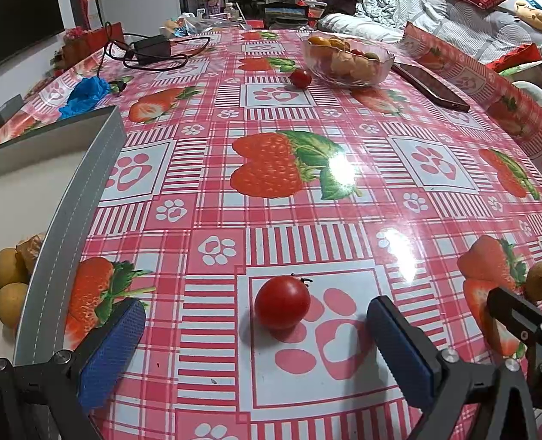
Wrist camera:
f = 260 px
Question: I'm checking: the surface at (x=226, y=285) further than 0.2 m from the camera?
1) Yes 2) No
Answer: 2

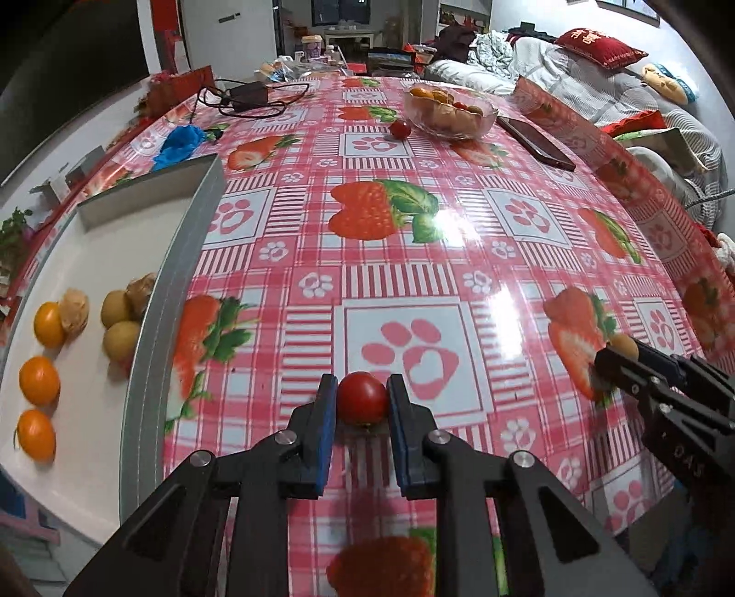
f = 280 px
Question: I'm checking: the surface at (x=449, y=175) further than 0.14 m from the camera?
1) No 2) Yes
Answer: 2

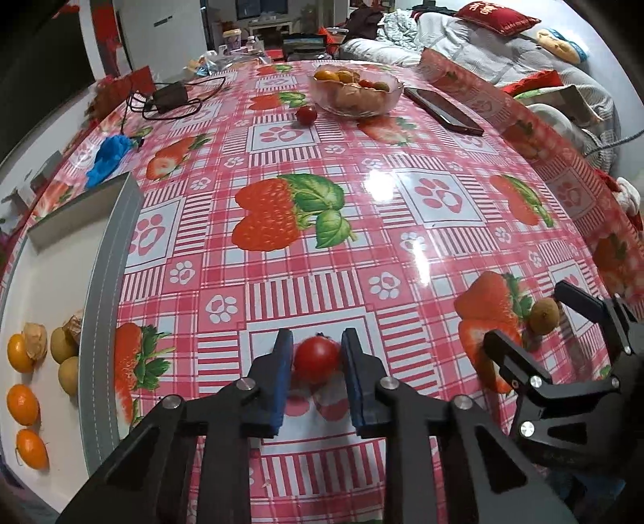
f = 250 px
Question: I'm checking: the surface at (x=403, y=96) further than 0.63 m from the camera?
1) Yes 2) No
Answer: 2

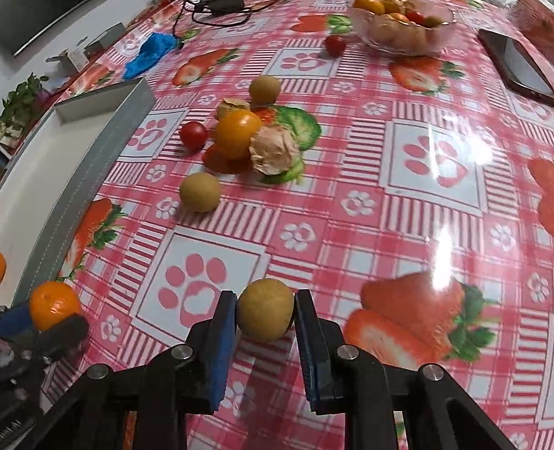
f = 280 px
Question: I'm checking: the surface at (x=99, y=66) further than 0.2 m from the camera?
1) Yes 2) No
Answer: 1

